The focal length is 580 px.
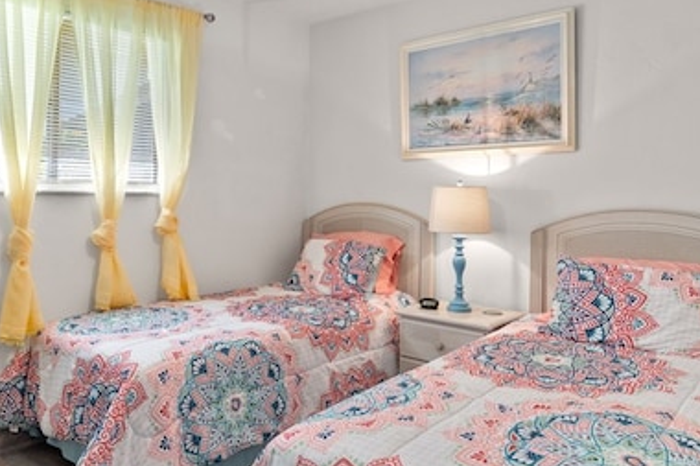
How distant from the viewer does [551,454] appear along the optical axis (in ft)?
4.83

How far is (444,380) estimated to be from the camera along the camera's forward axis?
79.5 inches

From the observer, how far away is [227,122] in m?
3.64

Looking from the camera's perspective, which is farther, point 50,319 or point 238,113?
point 238,113

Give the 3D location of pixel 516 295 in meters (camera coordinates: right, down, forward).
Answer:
(0.91, 0.34, 3.31)

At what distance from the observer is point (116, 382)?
2.15 metres

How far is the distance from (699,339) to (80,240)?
282 cm

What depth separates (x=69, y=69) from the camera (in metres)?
2.83

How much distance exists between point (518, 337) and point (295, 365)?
38.6 inches

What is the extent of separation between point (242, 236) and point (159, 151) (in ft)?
2.75

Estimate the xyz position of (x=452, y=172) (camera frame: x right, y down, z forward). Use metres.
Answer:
(0.61, -0.37, 3.53)

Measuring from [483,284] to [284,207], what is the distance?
1.47 m

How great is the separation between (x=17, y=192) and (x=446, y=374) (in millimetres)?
2046

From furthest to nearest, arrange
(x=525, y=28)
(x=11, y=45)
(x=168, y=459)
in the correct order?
(x=525, y=28) → (x=11, y=45) → (x=168, y=459)

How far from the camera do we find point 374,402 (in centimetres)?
182

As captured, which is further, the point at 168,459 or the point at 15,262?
the point at 15,262

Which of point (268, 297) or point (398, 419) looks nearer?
point (398, 419)

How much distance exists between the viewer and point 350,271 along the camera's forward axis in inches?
138

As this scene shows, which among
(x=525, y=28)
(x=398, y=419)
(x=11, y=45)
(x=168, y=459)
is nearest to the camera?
(x=398, y=419)

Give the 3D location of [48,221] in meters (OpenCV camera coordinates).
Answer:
(-1.49, -0.06, 2.77)

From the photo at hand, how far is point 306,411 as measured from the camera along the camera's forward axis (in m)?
2.69

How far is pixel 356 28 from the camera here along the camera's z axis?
12.8 feet

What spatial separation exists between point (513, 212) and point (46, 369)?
8.20 feet
